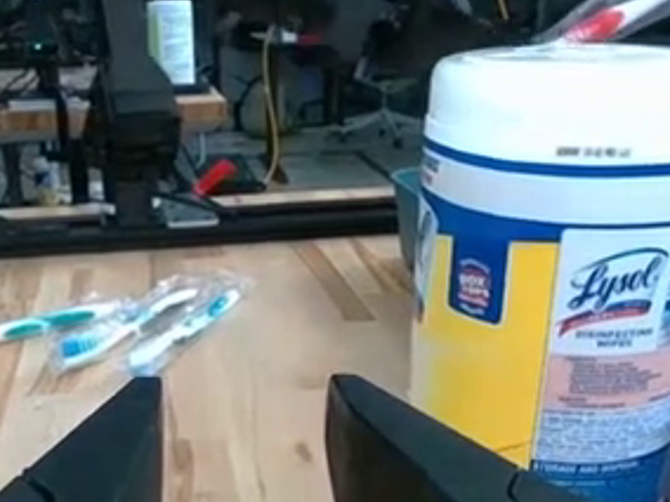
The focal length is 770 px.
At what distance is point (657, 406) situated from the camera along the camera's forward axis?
231mm

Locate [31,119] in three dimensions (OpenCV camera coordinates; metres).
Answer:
(-0.753, -0.333, 1.834)

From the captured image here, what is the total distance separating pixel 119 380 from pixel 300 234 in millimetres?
334

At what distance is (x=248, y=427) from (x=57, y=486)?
15.16 inches

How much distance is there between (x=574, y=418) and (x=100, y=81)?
1.900 feet

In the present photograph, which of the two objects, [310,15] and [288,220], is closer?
[310,15]

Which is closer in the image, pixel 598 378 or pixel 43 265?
pixel 598 378

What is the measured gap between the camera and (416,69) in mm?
461

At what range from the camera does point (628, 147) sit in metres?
0.20

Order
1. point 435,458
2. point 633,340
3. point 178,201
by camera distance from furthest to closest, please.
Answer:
point 178,201 → point 633,340 → point 435,458

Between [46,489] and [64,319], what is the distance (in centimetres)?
53.5

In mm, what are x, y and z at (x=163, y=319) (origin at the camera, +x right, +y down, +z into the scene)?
(-133, 53, 585)

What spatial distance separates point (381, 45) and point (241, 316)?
0.779 feet

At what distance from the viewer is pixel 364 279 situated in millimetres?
678

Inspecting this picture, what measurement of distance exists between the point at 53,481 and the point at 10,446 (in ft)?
1.26

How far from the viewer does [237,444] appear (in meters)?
0.43

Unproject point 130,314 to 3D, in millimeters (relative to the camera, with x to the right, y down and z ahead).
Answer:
(-158, 49, 578)

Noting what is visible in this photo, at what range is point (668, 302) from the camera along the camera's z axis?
217mm

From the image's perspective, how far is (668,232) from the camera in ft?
0.68

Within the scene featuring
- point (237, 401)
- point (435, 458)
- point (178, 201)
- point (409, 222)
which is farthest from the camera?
point (178, 201)

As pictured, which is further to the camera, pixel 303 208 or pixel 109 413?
pixel 303 208

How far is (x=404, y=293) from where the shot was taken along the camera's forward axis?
65.0 cm

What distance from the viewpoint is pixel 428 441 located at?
0.279 ft
